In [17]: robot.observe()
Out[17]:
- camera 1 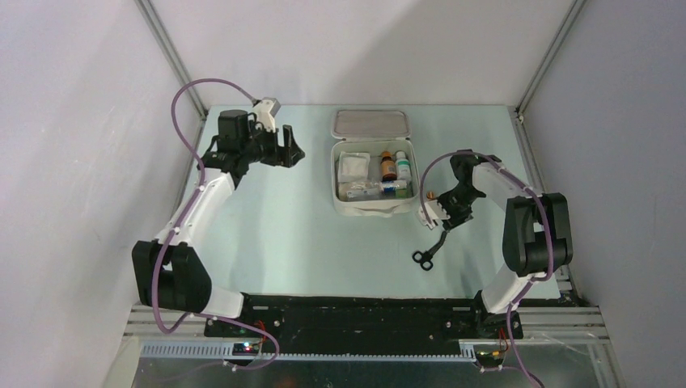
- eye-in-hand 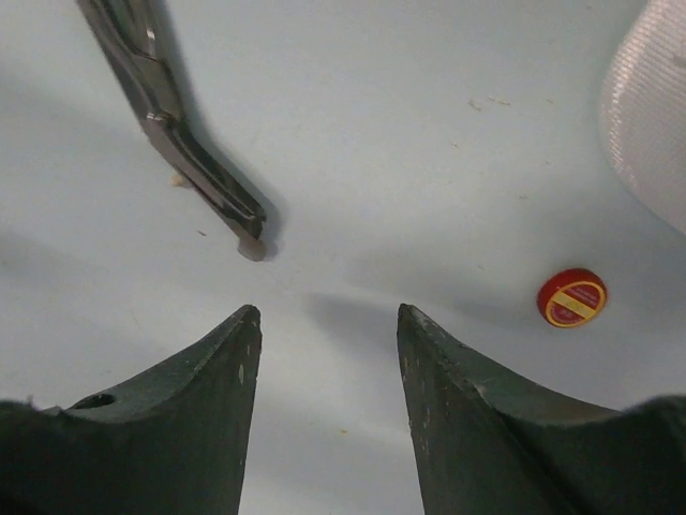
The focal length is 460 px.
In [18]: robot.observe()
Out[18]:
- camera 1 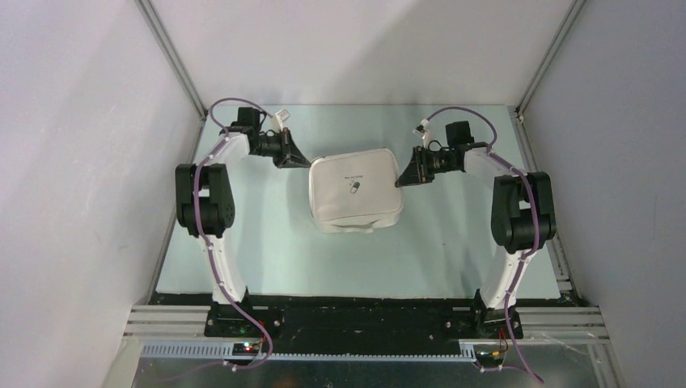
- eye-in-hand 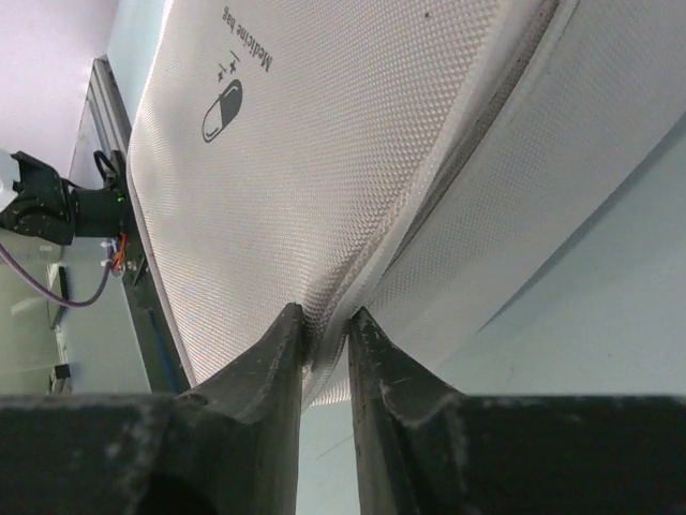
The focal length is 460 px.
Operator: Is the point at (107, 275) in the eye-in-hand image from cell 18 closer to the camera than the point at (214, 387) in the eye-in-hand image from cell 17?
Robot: No
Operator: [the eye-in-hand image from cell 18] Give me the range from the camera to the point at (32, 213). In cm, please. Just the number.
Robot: 49.8
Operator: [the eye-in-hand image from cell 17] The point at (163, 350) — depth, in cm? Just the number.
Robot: 18.8
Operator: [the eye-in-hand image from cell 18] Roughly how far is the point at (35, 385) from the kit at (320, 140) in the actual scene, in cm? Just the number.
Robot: 191.1
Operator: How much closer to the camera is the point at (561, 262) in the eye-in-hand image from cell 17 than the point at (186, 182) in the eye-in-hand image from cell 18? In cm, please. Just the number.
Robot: 5.5
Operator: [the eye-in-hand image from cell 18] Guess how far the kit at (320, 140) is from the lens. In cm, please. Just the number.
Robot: 15.4
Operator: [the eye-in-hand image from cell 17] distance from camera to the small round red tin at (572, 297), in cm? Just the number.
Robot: 18.5
